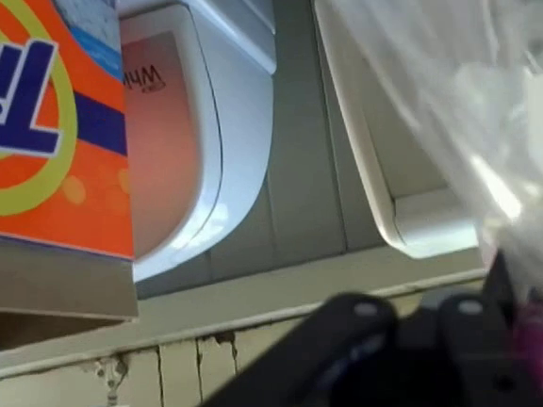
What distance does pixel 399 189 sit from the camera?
0.460 metres

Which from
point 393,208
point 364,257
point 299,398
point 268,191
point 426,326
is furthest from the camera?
point 268,191

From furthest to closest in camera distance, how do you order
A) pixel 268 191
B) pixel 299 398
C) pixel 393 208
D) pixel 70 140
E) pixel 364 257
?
pixel 268 191 > pixel 364 257 > pixel 393 208 > pixel 70 140 > pixel 299 398

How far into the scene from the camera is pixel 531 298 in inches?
5.17

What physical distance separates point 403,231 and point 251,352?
373 millimetres

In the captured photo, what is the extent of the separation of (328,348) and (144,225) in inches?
16.55

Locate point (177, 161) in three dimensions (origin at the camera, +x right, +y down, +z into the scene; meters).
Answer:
(-0.064, -0.030, 0.504)

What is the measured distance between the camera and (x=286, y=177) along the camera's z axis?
2.710ft

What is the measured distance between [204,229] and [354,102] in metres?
0.162

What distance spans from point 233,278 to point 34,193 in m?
0.442

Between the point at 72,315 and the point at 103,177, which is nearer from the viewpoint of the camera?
the point at 72,315

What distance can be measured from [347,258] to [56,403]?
0.412 m

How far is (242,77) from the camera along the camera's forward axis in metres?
0.548

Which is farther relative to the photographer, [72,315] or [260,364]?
[72,315]

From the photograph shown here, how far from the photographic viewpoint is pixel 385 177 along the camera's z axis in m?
0.461

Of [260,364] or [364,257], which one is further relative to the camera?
[364,257]

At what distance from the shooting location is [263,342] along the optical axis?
781 mm

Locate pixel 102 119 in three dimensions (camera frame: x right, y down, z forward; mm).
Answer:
(-98, -50, 429)

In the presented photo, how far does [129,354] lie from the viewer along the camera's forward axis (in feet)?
2.780

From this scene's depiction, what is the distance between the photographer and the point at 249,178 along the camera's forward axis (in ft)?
1.827

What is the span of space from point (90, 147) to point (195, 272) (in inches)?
17.68

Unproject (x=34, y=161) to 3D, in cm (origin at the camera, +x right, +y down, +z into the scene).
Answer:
(-11.9, -2.1, 37.8)

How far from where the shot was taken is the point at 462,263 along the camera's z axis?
147 millimetres
